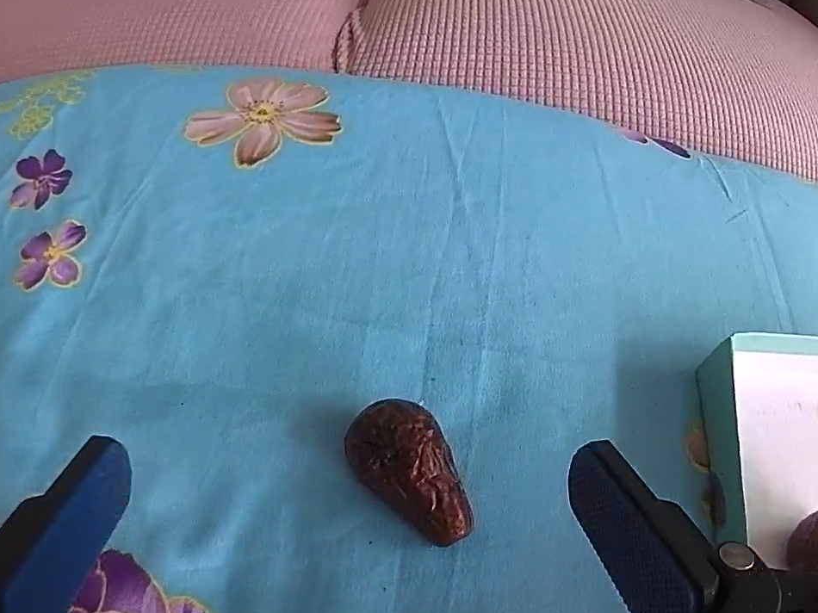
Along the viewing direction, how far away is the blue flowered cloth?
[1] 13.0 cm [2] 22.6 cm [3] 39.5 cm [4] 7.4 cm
[2]
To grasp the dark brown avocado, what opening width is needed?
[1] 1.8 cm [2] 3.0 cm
[2]
